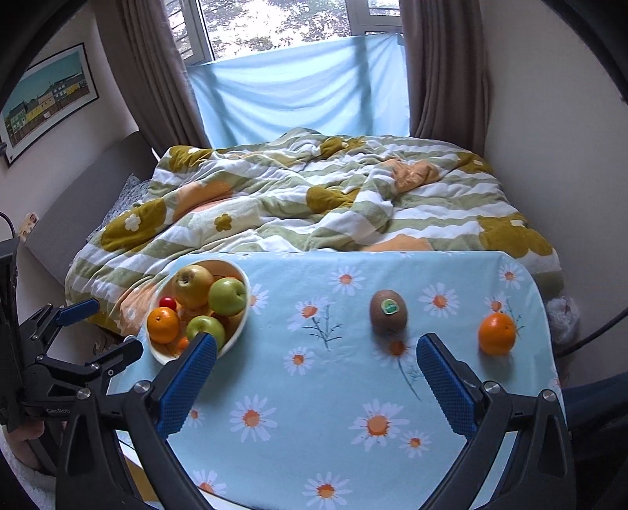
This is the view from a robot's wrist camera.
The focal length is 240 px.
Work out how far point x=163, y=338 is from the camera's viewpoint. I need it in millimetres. 305 millimetres or so.
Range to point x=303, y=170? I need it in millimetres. I'd say 1006 millimetres.
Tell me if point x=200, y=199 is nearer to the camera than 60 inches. Yes.
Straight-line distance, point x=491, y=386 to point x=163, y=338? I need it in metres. Somewhere around 0.388 metres.
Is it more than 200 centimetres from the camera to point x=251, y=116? No.
